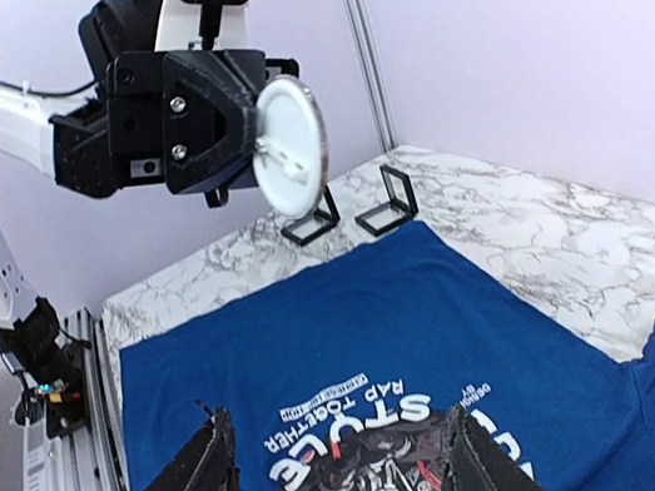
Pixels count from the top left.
Is the straight-line separation between the royal blue T-shirt located at 337,367 and the gripper's fingertips at most 69 cm?
Yes
The white disc fixed: must the gripper move left to align with it?
Yes
The royal blue T-shirt located at 337,367 is the target. Does the white disc need to go farther from the camera or closer to it to reach it? Answer with one word.
Farther
To place the white disc at the royal blue T-shirt located at 337,367, would a person move it down or up in the picture?
Down
